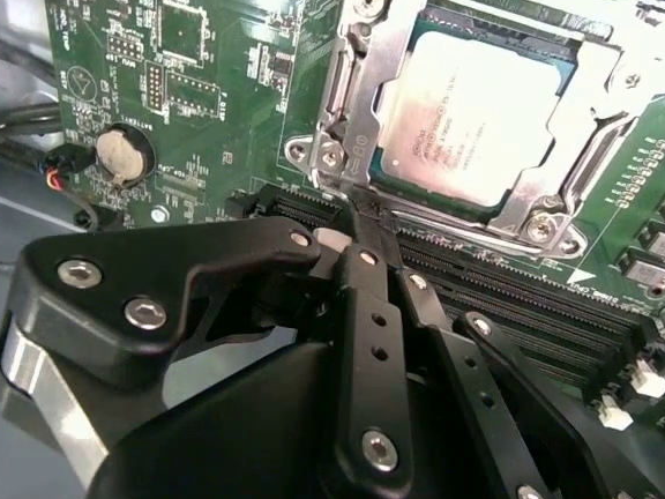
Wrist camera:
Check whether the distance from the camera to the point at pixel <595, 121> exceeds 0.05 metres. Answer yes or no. yes
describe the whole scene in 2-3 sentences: A close-up view looks down on a green motherboard with a silver CPU held in a metal socket frame, black memory slots beside it and a round coin cell battery to the left. A black robotic hand with screwed-together finger links fills the lower part of the view, its fingertips close to the lower edge of the socket frame. Some dark cables are visible at the left edge.
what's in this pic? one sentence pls A black multi-fingered robot gripper is reaching over a green computer motherboard, with its fingertips near the CPU socket.
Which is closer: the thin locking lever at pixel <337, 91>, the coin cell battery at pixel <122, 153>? thin locking lever
